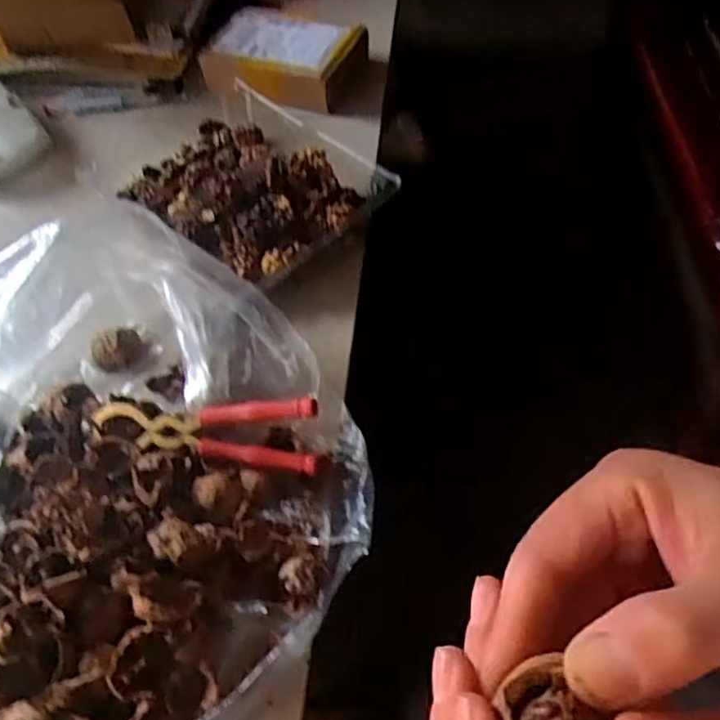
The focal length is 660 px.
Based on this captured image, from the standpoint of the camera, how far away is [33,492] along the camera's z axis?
0.42 metres

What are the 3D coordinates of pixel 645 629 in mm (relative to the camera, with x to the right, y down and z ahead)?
(68, 65, 158)

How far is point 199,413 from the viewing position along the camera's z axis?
1.412ft

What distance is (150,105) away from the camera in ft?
2.20

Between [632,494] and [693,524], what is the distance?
0.058ft

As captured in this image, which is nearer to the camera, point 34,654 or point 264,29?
point 34,654

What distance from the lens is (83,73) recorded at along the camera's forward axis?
2.150 ft

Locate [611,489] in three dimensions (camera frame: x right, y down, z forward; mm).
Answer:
(77, 40, 200)

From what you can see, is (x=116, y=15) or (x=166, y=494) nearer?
(x=166, y=494)

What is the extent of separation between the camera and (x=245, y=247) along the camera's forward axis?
505mm

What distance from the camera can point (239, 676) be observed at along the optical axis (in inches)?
13.93

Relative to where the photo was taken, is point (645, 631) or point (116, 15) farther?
point (116, 15)

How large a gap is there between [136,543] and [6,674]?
8.5 cm

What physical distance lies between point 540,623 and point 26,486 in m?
0.36

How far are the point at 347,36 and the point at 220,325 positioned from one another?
13.20 inches

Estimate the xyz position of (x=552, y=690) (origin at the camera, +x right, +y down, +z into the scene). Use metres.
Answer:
(0.048, 0.083, 0.165)

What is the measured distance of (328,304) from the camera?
0.52m

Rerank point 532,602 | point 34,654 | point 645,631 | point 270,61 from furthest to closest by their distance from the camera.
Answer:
1. point 270,61
2. point 34,654
3. point 532,602
4. point 645,631

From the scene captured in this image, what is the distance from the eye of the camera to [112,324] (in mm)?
499

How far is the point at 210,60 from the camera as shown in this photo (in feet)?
2.05

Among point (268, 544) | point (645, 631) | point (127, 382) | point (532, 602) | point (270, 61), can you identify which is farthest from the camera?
point (270, 61)

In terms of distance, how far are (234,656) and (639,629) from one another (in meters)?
0.26
